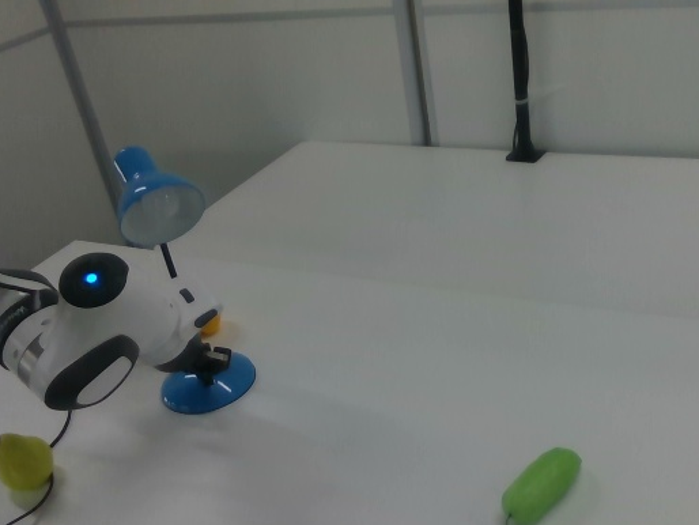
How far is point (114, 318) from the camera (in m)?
0.887
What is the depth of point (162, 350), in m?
0.991
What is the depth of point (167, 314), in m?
0.974
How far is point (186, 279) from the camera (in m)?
1.035
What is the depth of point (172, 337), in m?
0.990
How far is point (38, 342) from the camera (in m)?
0.891
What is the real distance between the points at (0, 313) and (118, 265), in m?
0.146
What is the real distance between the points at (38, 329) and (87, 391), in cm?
8.4
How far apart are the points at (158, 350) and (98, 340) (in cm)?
10.1
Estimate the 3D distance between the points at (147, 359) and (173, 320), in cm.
6.2
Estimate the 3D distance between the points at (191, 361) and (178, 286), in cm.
10.5
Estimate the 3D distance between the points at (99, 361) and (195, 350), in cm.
18.2
